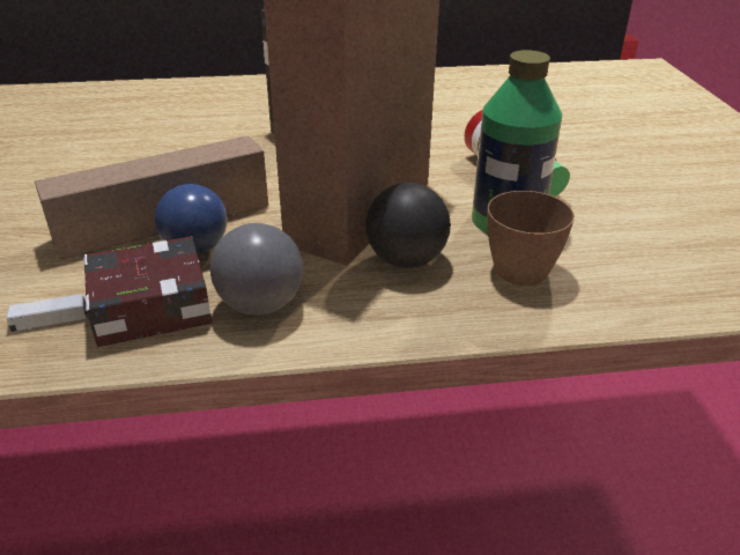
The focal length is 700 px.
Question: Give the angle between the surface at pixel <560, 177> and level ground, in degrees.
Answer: 90

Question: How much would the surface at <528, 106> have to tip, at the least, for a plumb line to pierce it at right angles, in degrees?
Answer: 57

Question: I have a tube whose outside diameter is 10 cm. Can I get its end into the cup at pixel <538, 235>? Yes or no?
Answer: No.

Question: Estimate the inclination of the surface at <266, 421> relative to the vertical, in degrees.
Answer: 90

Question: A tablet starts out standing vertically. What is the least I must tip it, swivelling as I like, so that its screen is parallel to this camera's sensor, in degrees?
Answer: 36

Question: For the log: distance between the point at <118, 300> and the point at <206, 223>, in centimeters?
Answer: 10

